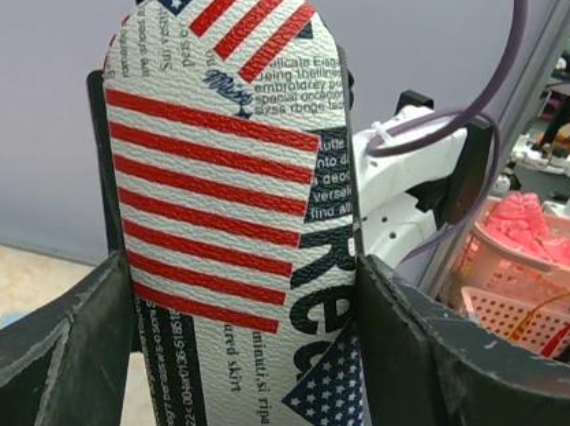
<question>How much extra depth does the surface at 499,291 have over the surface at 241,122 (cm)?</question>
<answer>Roughly 73.6 cm.</answer>
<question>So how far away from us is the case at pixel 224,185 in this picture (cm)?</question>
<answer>It's about 12.6 cm away.</answer>
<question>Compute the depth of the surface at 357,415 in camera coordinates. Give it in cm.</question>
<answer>It's about 15.0 cm away.</answer>
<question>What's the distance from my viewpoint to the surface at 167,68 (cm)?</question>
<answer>About 11.9 cm.</answer>
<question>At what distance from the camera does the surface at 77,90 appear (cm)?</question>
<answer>Approximately 72.6 cm.</answer>
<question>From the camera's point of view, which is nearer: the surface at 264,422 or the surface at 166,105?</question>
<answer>It looks like the surface at 166,105 is nearer.</answer>
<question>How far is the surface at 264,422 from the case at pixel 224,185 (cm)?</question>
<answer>Around 6.5 cm.</answer>
